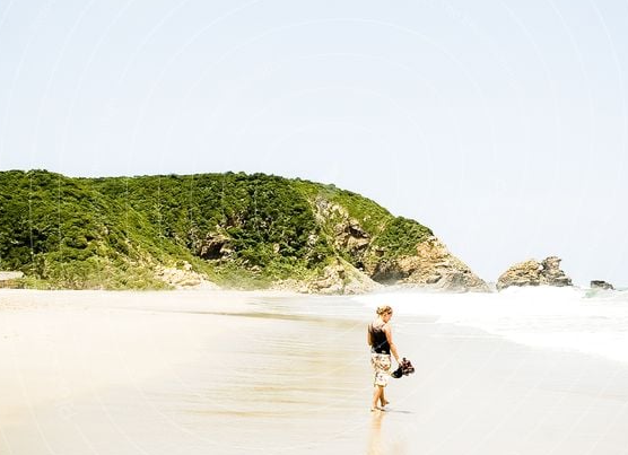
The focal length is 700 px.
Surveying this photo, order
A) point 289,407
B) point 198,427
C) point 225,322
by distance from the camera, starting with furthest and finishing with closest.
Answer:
point 225,322 → point 289,407 → point 198,427

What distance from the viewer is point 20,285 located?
49035 millimetres

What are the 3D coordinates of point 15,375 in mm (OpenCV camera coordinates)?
(-4449, 2205, 10466)

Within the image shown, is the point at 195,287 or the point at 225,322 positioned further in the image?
the point at 195,287

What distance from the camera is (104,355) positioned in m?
13.5

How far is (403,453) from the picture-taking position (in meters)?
7.08

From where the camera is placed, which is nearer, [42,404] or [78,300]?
[42,404]

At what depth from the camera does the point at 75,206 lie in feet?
204

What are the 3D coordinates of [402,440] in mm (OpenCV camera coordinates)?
(973, 2340, 7622)

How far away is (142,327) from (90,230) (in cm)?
4186

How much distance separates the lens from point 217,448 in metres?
6.99

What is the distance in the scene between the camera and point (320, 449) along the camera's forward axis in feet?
23.3

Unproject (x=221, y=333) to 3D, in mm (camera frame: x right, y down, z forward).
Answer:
(-2626, 3034, 19959)

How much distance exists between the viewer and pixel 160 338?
58.0ft

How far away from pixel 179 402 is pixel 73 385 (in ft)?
5.82

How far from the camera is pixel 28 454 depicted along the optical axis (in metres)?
6.50

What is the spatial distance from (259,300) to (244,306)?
1223 cm

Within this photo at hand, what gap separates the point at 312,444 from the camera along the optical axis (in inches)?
288

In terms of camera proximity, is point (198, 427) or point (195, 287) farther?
point (195, 287)

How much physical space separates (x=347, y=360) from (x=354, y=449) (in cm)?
753

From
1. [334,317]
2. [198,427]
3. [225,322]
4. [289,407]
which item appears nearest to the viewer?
[198,427]

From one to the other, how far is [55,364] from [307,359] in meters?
5.11

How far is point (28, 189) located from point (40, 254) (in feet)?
39.9
